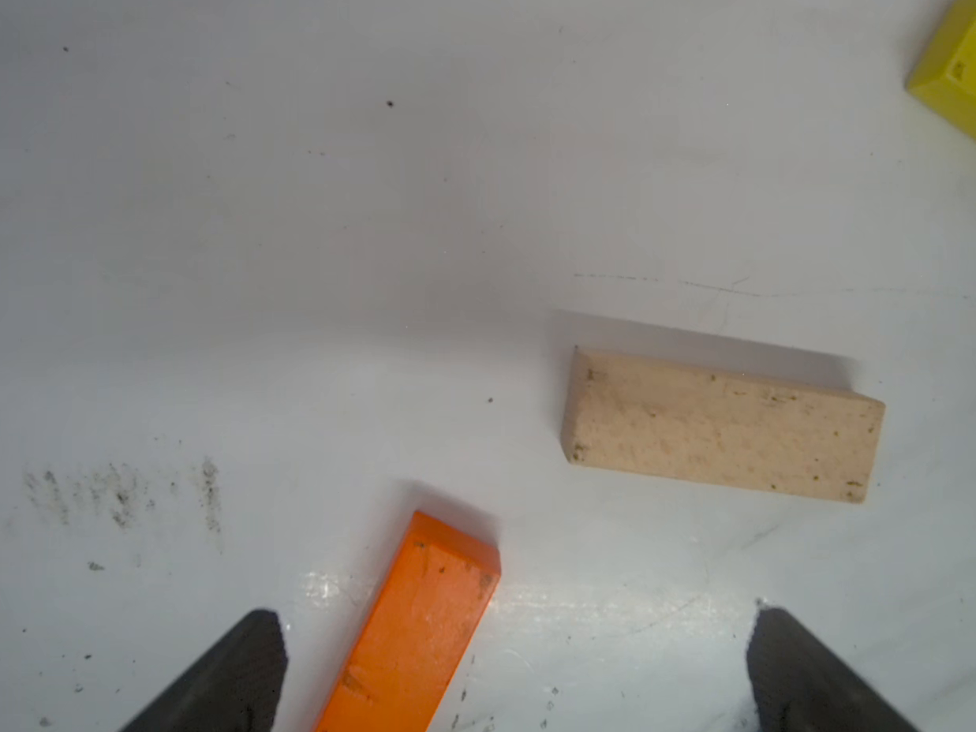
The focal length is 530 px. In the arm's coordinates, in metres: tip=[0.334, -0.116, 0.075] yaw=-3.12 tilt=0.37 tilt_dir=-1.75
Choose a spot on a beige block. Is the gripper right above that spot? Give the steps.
Beige block: at (660, 418)
Spot straight below the gripper: (503, 498)
Error right in the image ≈ 0.044 m
Error up in the image ≈ 0.025 m
Image right, in the arm's axes = (cos(yaw), sin(yaw)) = (cos(-3.12), sin(-3.12)) = (-1.000, -0.022)
Image up, in the arm's axes = (-sin(yaw), cos(yaw)) = (0.022, -1.000)
Move = error right * image right + error up * image up = 0.044 * (-1.000, -0.022) + 0.025 * (0.022, -1.000) = (-0.043, -0.026) m
New position = tip + move = (0.334, -0.116) + (-0.043, -0.026) = (0.291, -0.142) m
Distance to move = sqrt((-0.043)^2 + (-0.026)^2) = 0.050 m
Lined up (within 0.02 m)? 0.050 >= 0.02, so no
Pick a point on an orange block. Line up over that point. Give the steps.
Orange block: at (444, 573)
Spot straight below the gripper: (503, 498)
Error right in the image ≈ -0.016 m
Error up in the image ≈ -0.015 m
Image right, in the arm's axes = (cos(yaw), sin(yaw)) = (cos(-3.12), sin(-3.12)) = (-1.000, -0.022)
Image up, in the arm's axes = (-sin(yaw), cos(yaw)) = (0.022, -1.000)
Move = error right * image right + error up * image up = -0.016 * (-1.000, -0.022) + (-0.015) * (0.022, -1.000) = (0.016, 0.015) m
New position = tip + move = (0.334, -0.116) + (0.016, 0.015) = (0.350, -0.101) m
Distance to move = sqrt(0.016^2 + 0.015^2) = 0.022 m
Lined up before moving (within 0.02 m)? 0.022 >= 0.02, so no
